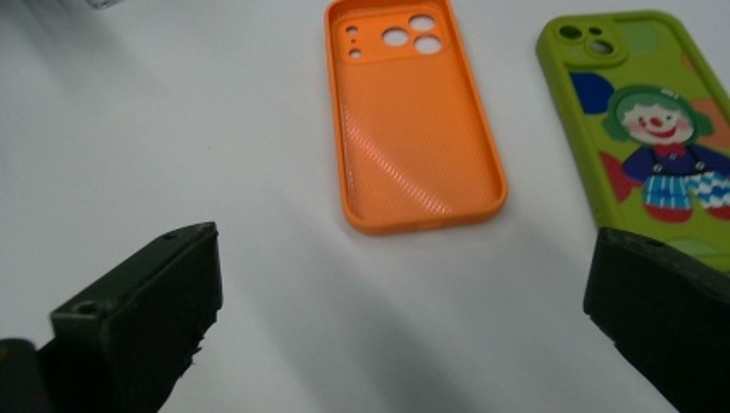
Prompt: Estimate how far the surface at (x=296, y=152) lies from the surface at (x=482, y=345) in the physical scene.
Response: Looks like 127 mm.

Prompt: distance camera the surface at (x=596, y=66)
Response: I'd say 194 mm.

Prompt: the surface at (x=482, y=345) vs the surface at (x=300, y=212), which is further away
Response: It's the surface at (x=300, y=212).

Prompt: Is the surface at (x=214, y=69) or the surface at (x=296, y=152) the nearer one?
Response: The surface at (x=296, y=152) is nearer.

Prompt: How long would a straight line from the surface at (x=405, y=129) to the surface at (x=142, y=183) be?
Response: 141 mm

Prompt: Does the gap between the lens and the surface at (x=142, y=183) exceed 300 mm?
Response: no

